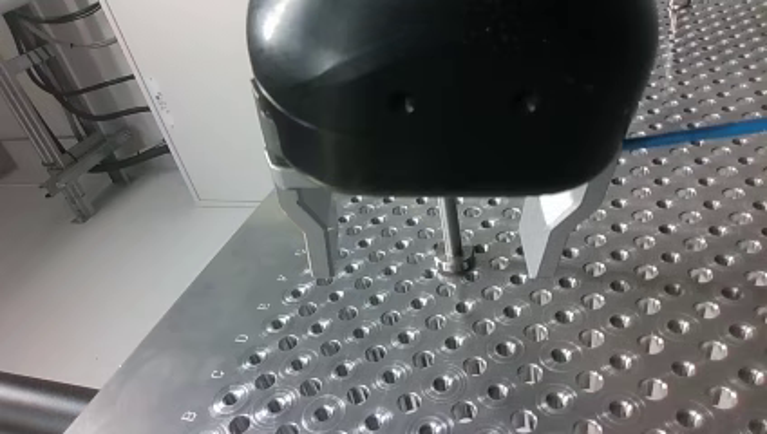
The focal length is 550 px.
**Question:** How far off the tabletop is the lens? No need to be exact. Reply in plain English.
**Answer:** The camera is at 7 in.

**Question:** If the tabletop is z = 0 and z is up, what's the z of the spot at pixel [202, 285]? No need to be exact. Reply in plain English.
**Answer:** It's 0 in up.

